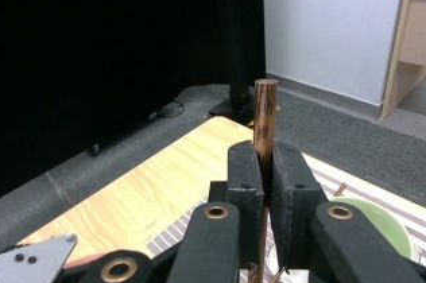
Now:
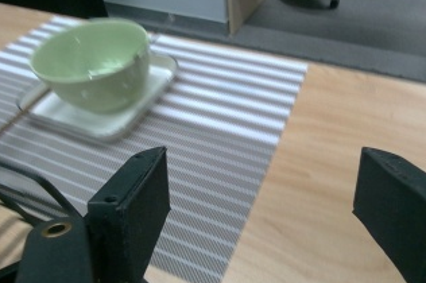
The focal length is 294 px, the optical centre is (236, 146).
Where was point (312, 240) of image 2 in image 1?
out of view
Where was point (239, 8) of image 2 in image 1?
[396, 93]
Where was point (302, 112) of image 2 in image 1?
out of view
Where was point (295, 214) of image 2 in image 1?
out of view
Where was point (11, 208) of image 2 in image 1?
out of view
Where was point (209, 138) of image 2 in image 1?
out of view
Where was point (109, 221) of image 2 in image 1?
on the gripper
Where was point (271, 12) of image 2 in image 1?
out of view
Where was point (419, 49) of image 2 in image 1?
out of view
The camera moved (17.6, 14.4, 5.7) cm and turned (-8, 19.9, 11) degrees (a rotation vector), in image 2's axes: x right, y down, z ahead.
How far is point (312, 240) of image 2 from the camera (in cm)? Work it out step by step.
Same point in image 1: out of view, so can't triangulate
Depth by eye ~ 23.3 cm
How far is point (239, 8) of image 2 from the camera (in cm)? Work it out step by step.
Same point in image 1: (396, 93)
Lens distortion: small
With the camera's turn undone = (396, 93) rotated by (8, -19.9, -11) degrees = (269, 39)
Parallax in y = 39 - 8 = 31 px
Pixels from centre = 39 - 146 = -107 px
Depth = (focal length * move down - pixels from centre * move ahead) / parallax = (294 * 14.4 - (-107) * 5.7) / 31 = (4233.6 - (-609.9)) / 31 = 4843.5 / 31 = 156.2 cm
